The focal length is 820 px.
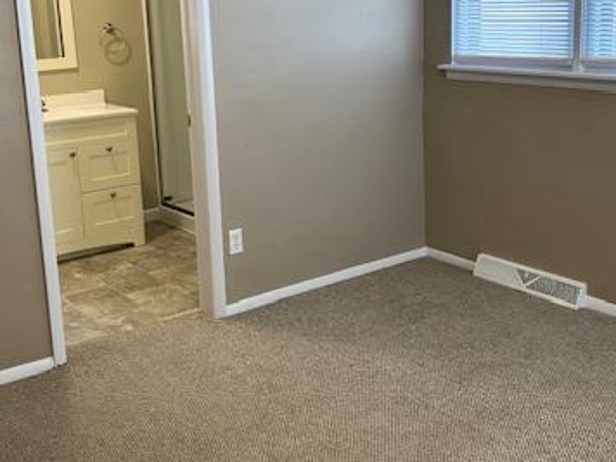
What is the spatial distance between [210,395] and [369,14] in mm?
1967

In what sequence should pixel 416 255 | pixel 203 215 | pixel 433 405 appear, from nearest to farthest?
pixel 433 405 → pixel 203 215 → pixel 416 255

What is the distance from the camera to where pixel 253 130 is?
3.67 metres

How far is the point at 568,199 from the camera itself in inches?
147

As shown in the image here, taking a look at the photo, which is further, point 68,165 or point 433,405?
point 68,165

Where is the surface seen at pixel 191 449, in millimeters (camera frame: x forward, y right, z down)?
(2711, -377, 697)

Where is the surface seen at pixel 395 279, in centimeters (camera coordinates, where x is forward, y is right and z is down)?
(415, 43, 24)

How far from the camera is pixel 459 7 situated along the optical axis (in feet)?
13.0

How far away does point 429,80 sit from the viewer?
13.7 ft

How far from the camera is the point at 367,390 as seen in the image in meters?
3.06

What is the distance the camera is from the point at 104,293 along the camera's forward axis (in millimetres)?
4134

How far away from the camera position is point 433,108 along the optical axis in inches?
166

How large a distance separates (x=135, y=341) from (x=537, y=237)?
190 cm

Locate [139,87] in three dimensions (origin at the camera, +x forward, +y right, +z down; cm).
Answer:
(510, -106, -90)

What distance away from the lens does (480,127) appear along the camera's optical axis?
402cm

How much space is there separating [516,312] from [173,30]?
2.75 m

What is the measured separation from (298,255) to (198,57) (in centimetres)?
109

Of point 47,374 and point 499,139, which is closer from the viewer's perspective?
point 47,374

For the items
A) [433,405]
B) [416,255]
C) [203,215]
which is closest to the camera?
[433,405]

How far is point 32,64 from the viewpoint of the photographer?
9.72ft

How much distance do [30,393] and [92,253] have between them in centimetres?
172

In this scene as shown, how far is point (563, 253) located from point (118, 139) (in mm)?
2482

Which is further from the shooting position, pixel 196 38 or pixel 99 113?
pixel 99 113
